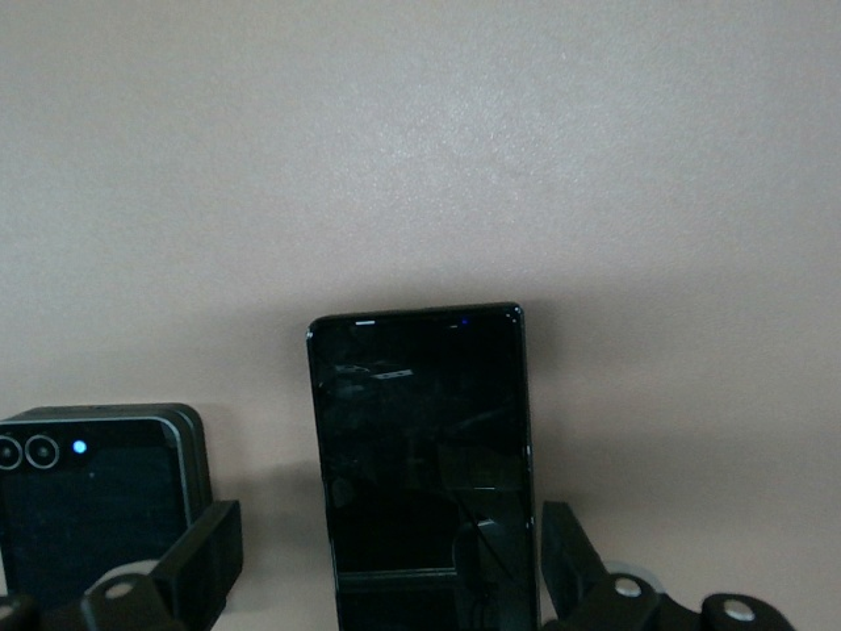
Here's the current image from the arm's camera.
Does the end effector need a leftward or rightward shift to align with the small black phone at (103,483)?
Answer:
left
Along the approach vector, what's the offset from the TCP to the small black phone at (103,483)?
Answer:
approximately 0.4 inches
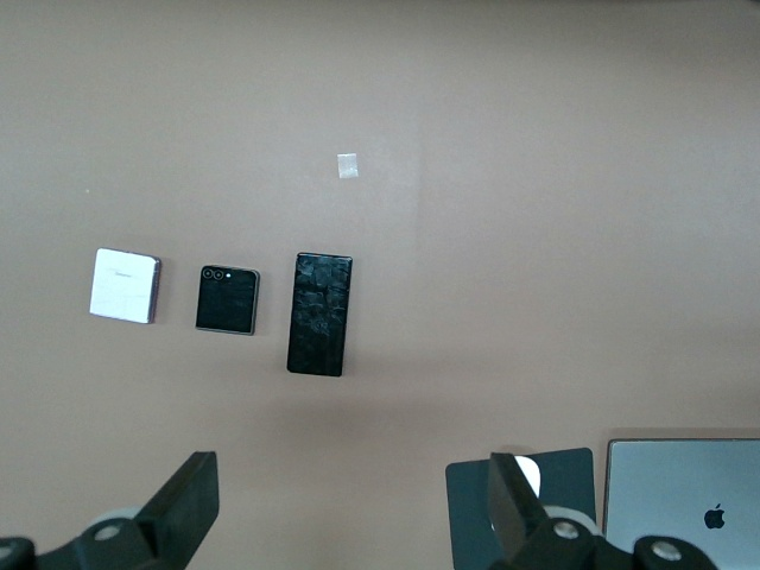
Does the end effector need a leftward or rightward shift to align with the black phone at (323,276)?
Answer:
left
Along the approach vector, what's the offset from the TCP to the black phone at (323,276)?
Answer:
approximately 17.0 inches
